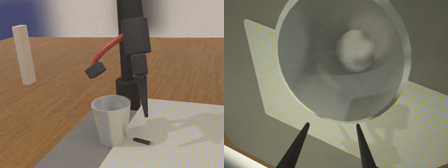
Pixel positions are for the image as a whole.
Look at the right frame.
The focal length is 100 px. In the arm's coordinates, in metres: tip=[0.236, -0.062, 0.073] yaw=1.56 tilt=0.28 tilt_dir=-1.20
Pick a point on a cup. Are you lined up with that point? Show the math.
Cup: at (343, 57)
Where the gripper would land: (345, 96)
Offset right in the image: about -0.007 m
Offset up in the image: about 0.074 m
Image right, in the arm's axes = (cos(yaw), sin(yaw)) = (cos(1.56), sin(1.56)) = (0.011, 1.000)
Image up, in the arm's axes = (-sin(yaw), cos(yaw)) = (-1.000, 0.011)
Move = offset right * image right + offset up * image up = -0.007 * (0.011, 1.000) + 0.074 * (-1.000, 0.011) = (-0.074, -0.006) m
Target = tip + move = (0.236, -0.062) + (-0.074, -0.006) = (0.162, -0.068) m
Length of the move = sqrt((-0.074)^2 + (-0.006)^2) = 0.074 m
Lined up (within 0.02 m)? 0.074 >= 0.02, so no
